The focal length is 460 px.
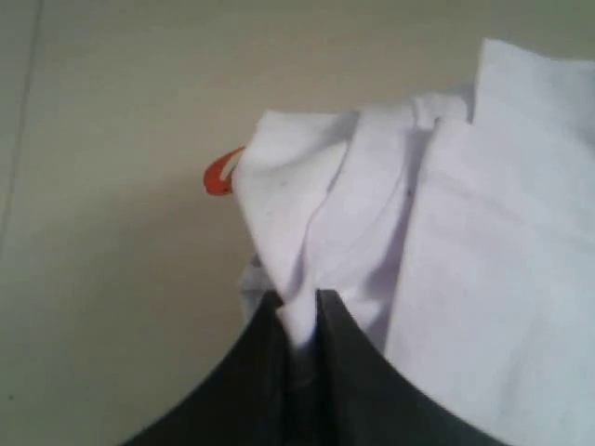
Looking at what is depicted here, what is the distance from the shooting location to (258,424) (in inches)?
2.47

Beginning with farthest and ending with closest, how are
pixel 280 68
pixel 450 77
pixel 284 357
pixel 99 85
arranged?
pixel 99 85 → pixel 280 68 → pixel 450 77 → pixel 284 357

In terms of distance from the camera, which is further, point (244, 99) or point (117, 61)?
point (117, 61)

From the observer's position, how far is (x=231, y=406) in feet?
0.223

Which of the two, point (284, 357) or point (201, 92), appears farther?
point (201, 92)

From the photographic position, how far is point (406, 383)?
0.076 metres

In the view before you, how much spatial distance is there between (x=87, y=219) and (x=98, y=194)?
0.018 metres

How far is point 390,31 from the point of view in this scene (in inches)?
10.49

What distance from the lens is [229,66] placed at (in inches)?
12.17

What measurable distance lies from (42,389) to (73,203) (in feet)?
0.400

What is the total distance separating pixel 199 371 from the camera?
0.795 feet

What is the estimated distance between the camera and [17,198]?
351mm

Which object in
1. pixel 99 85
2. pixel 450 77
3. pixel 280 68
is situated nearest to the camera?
pixel 450 77

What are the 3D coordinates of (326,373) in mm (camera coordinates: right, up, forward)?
(5, -30, 80)

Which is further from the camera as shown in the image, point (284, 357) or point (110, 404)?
point (110, 404)

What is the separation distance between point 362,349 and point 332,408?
0.055 ft

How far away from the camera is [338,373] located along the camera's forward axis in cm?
7.7

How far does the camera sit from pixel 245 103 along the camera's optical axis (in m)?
0.292

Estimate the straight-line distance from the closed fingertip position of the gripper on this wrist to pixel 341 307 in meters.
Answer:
0.018

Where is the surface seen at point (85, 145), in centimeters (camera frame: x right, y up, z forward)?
(-15.5, 4.2, 34.1)

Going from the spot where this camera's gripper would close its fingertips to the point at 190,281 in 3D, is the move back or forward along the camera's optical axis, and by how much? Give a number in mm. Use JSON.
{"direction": "forward", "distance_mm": 144}

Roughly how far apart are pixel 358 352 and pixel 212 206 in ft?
0.659

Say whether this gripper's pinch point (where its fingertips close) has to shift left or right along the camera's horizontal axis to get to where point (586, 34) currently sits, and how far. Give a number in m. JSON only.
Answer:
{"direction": "right", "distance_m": 0.137}

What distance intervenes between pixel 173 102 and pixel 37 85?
155 millimetres

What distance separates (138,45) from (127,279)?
0.184 m

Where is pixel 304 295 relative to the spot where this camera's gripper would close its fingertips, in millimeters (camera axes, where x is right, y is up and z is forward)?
(0, 10, -10)

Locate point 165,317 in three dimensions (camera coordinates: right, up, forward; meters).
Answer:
(-0.074, -0.066, 0.262)
